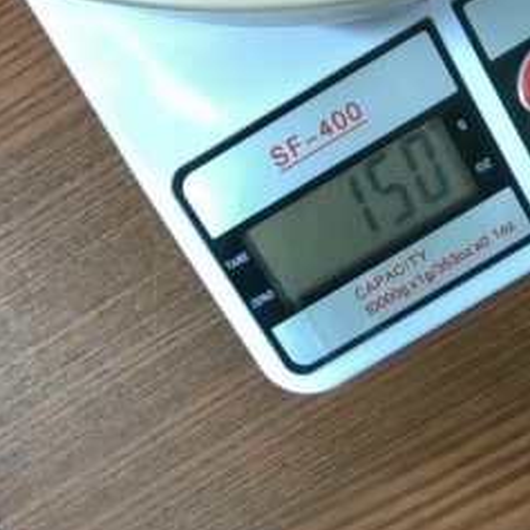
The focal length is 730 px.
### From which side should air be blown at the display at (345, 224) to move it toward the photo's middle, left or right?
right

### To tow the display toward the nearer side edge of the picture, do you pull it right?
yes

